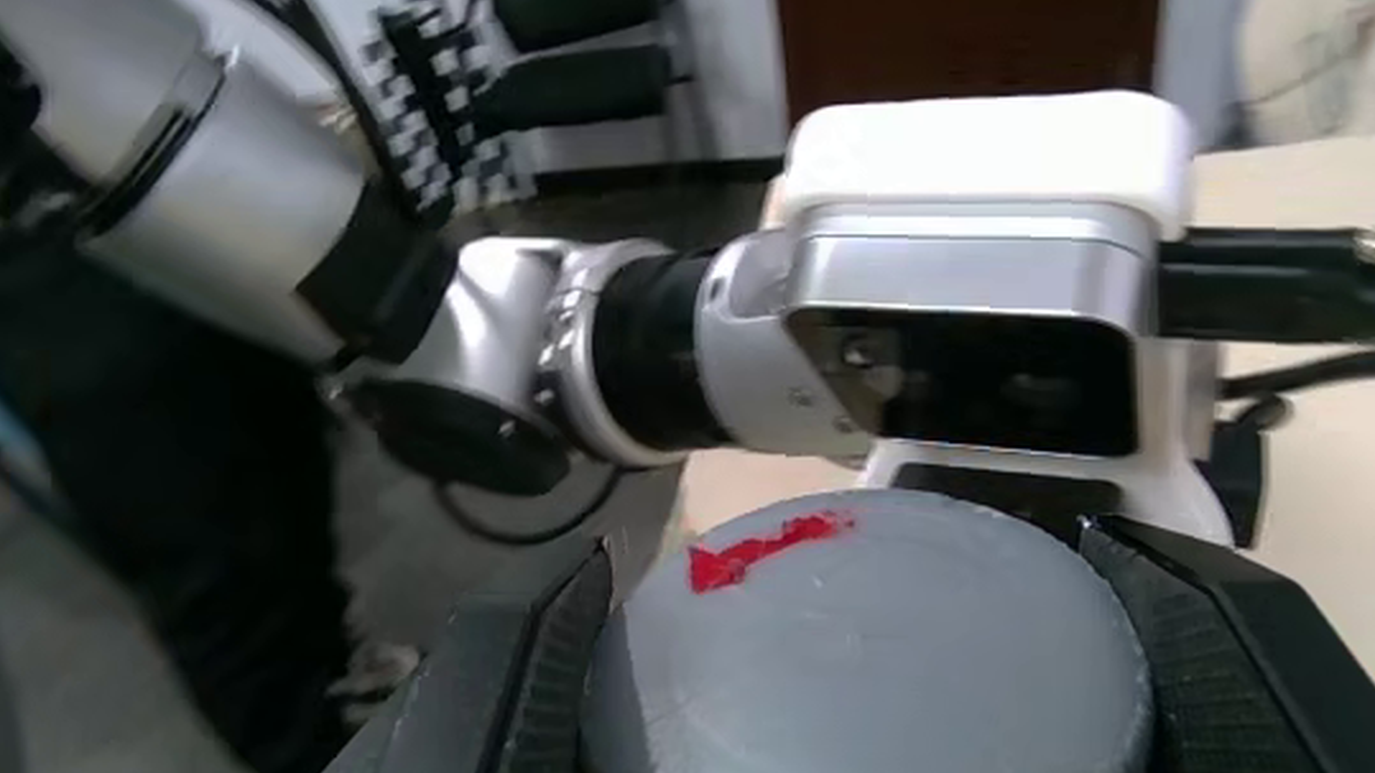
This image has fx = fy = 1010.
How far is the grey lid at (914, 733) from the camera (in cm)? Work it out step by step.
True span: about 4.4 cm
Edge pixels: (586, 699), (1145, 757)
Span in pixels = sqrt((1145 - 586)^2 + (757 - 699)^2) = 562 px
Distance = focal length * true span / span in pixels = 1010 * 4.4 / 562 = 7.9 cm
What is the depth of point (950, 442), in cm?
15.0
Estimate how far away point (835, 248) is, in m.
0.125
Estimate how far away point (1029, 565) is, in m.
0.091
